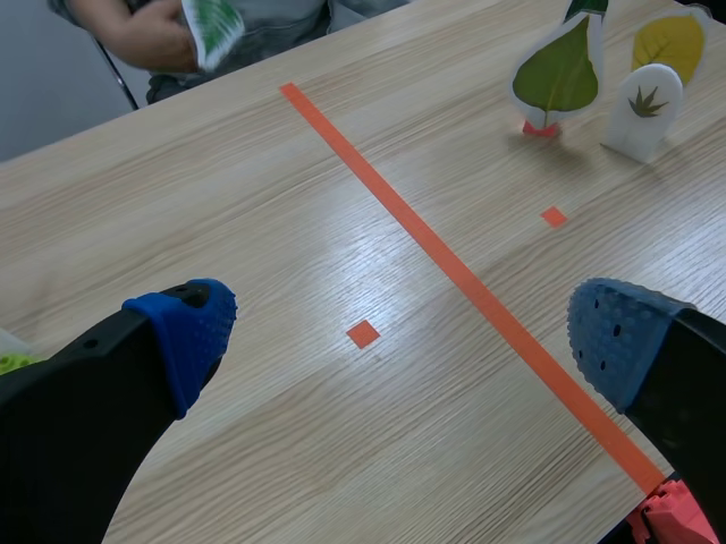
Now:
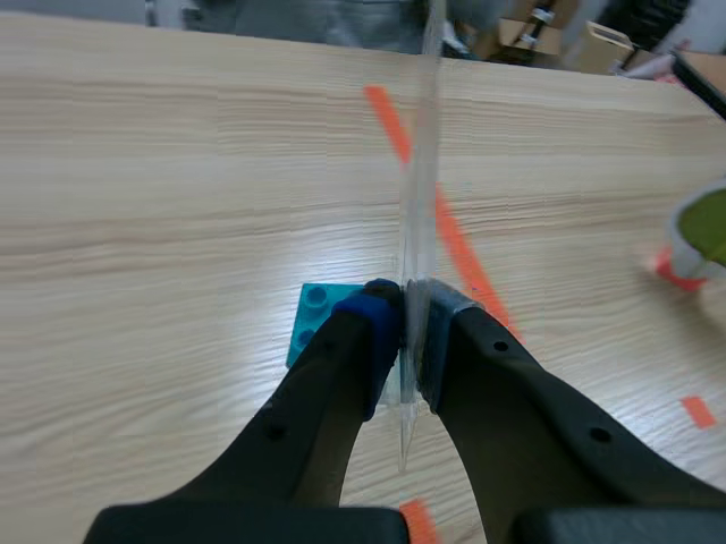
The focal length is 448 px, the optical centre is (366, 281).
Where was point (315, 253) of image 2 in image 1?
[278, 212]
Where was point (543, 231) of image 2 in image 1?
[429, 137]
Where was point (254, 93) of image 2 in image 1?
[211, 127]
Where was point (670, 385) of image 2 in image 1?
[533, 207]
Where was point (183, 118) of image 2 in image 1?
[175, 163]
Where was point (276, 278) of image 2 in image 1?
[259, 234]
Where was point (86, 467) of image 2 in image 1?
hidden
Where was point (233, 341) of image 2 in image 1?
[246, 275]
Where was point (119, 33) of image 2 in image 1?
[118, 125]
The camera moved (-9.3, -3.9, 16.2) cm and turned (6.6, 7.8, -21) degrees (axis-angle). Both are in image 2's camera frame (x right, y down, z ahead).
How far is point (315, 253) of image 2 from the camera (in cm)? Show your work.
In image 1: (278, 212)
Lens distortion: small
Corrected for the turn = (278, 212) rotated by (-6.6, -7.8, 21) degrees = (238, 223)
Shift in x = 238 - 315 = -77 px
Pixels from centre = 238 - 366 = -128 px
Depth = (focal length × move right - pixels from centre × move ahead) / shift = (448 × (-9.3) - (-128) × 16.2) / (-77) = (-4166.4 - (-2073.6)) / (-77) = -2092.8 / (-77) = 27.2 cm
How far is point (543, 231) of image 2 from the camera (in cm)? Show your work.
In image 1: (429, 137)
Lens distortion: small
Corrected for the turn = (429, 137) rotated by (-6.6, -7.8, 21) degrees = (404, 213)
Shift in x = 404 - 543 = -139 px
Pixels from centre = 404 - 366 = 38 px
Depth = (focal length × move right - pixels from centre × move ahead) / shift = (448 × (-9.3) - 38 × 16.2) / (-139) = (-4166.4 - 615.6) / (-139) = -4782 / (-139) = 34.4 cm
